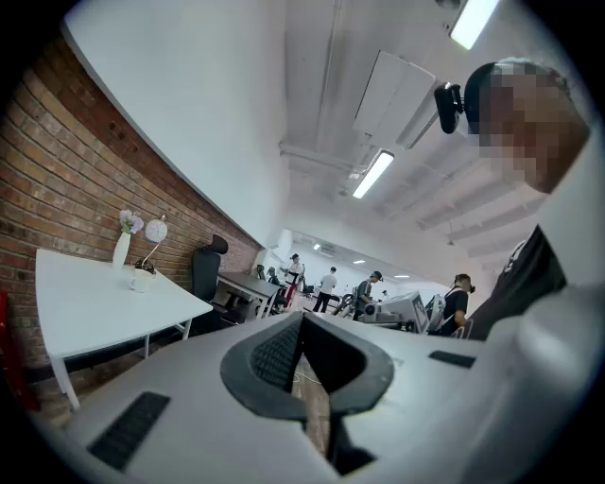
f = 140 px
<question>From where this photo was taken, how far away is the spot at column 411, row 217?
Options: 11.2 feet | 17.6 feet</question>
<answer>11.2 feet</answer>
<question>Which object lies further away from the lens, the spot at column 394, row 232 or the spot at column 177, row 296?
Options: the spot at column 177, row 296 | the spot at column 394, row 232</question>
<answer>the spot at column 394, row 232</answer>
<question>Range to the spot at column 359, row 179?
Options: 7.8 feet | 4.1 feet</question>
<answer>7.8 feet</answer>
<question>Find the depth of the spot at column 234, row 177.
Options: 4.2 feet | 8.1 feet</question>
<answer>4.2 feet</answer>
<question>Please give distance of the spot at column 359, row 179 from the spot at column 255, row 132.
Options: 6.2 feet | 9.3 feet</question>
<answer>6.2 feet</answer>
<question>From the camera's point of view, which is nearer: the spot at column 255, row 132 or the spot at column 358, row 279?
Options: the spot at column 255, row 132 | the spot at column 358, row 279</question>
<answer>the spot at column 255, row 132</answer>
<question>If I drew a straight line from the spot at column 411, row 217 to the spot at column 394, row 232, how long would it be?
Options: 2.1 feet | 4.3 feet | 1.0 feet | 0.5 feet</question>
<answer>2.1 feet</answer>
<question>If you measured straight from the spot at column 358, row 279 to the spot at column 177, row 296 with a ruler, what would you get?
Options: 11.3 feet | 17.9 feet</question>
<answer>17.9 feet</answer>
